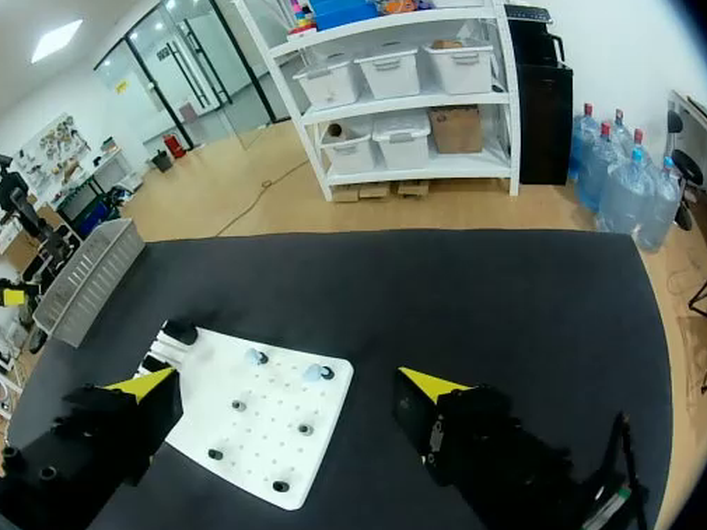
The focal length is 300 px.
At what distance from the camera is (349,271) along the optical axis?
1.226 ft

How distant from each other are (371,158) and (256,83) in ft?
7.98

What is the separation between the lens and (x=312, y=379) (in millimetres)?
277

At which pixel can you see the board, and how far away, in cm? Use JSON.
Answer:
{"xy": [268, 446], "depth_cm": 23.5}

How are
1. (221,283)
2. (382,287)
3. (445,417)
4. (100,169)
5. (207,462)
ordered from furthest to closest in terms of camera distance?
(100,169)
(221,283)
(382,287)
(207,462)
(445,417)

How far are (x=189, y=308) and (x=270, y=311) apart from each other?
0.492 ft

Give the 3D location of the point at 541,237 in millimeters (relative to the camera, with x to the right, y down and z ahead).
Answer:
(249, -37, 332)

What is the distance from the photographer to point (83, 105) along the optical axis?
2.37 meters

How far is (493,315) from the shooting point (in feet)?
0.94

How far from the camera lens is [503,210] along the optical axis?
1421mm

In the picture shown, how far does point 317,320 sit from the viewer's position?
33.5 cm

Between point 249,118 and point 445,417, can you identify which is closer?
point 445,417

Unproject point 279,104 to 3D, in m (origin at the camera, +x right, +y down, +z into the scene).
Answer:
(-0.831, -1.992, 3.176)

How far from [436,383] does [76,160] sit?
4.50 m

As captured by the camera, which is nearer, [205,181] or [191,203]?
[191,203]

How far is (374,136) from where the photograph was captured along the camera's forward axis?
1.46m

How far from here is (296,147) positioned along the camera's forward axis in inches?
101.83

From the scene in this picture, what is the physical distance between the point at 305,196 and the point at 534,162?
4.840 ft
